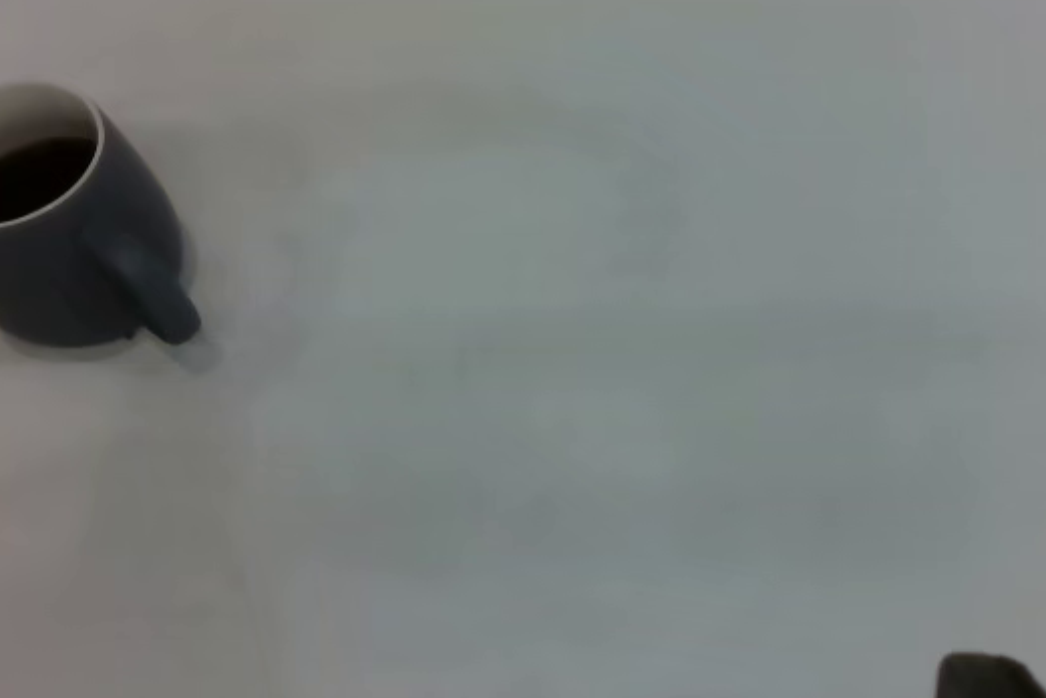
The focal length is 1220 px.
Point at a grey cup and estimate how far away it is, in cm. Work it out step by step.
Position in the image: (77, 224)
Edges: (93, 105), (93, 344)
Apparent size = 344 - 105 = 239 px
Real size ≈ 10.5 cm
Depth = focal length × real size / apparent size = 1220 × 10.5 / 239 = 53.6 cm
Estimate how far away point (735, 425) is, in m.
0.541
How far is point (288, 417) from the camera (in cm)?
53.9
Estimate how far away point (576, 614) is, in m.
0.497
